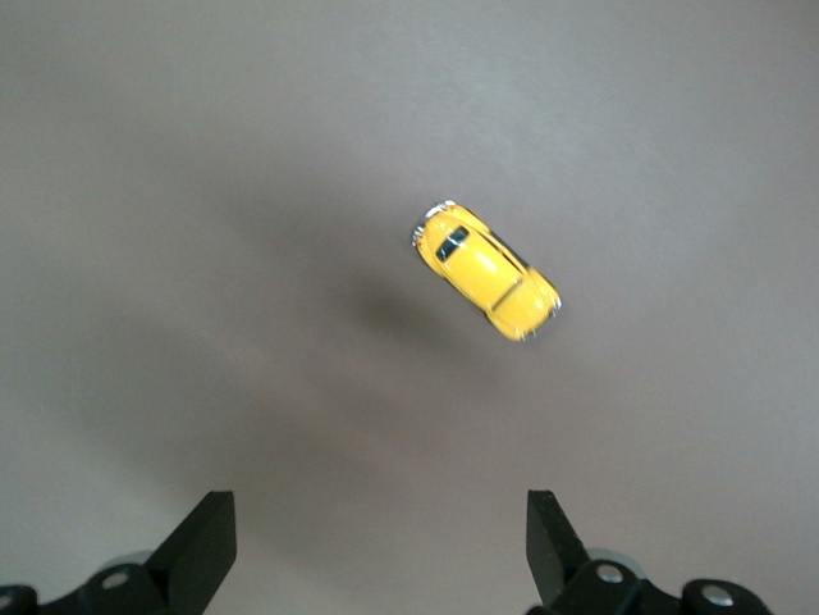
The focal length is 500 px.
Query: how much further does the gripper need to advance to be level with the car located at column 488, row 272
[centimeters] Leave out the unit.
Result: 15.8
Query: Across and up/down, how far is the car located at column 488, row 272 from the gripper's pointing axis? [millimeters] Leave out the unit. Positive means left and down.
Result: (-57, -75)
